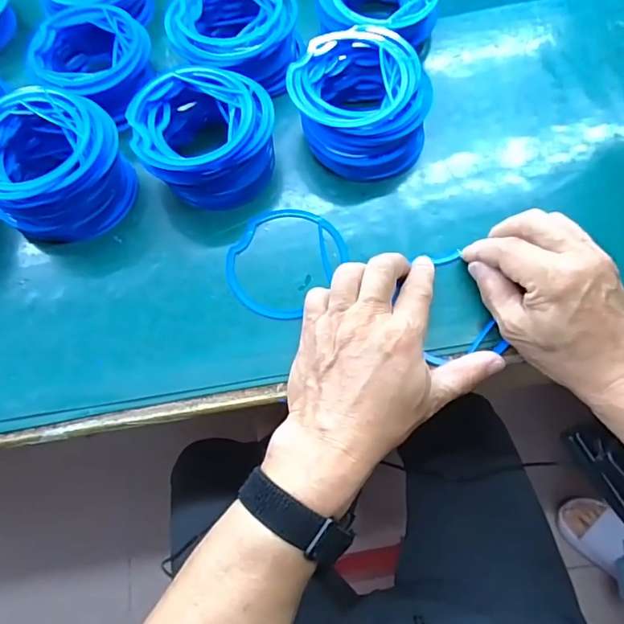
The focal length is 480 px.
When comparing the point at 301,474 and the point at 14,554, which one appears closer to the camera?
the point at 301,474

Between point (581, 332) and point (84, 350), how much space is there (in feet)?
1.113

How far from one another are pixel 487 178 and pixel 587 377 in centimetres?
18.4

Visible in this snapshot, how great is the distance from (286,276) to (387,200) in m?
0.106

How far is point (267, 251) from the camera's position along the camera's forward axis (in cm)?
38.8

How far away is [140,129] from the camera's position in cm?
36.8

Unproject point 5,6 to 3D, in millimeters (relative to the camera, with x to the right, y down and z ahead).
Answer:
(-301, -300, 473)

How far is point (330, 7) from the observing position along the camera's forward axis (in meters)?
0.416

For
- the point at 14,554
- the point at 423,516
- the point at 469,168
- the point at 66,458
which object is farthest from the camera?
the point at 66,458

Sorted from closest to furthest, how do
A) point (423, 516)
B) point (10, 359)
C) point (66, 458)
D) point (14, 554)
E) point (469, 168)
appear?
1. point (10, 359)
2. point (469, 168)
3. point (423, 516)
4. point (14, 554)
5. point (66, 458)

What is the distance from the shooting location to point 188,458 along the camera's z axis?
0.636m

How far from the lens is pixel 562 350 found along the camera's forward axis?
0.302 meters

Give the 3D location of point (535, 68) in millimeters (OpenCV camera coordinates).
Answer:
(202, -221, 437)

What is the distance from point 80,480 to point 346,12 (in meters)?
1.789

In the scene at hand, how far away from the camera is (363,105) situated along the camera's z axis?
0.439 m

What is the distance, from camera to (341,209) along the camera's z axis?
1.301ft

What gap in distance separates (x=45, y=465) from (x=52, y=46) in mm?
1585

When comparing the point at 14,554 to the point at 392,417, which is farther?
the point at 14,554

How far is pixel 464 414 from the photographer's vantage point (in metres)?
0.634

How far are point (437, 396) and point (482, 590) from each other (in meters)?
0.277

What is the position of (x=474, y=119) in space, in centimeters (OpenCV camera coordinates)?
(14.2, -16.8, 42.2)

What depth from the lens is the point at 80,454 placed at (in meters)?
1.705

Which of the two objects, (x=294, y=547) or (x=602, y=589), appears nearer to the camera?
(x=294, y=547)
